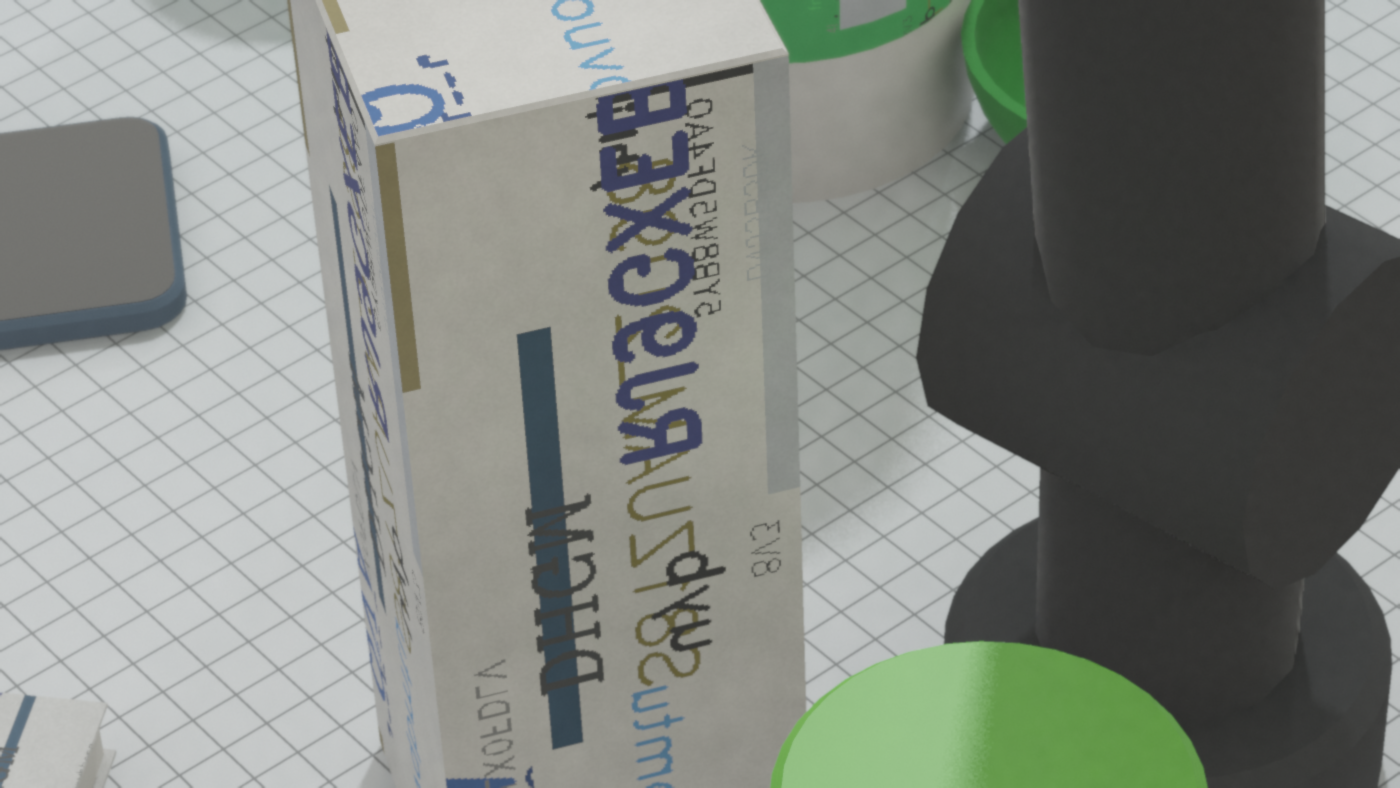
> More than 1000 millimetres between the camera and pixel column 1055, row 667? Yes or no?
no
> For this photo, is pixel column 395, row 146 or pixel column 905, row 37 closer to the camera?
pixel column 395, row 146
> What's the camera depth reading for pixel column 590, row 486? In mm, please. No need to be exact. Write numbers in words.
seven hundred fifteen millimetres
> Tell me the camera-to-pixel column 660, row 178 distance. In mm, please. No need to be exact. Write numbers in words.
six hundred seventy-six millimetres
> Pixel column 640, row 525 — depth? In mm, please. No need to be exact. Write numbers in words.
seven hundred twenty-five millimetres
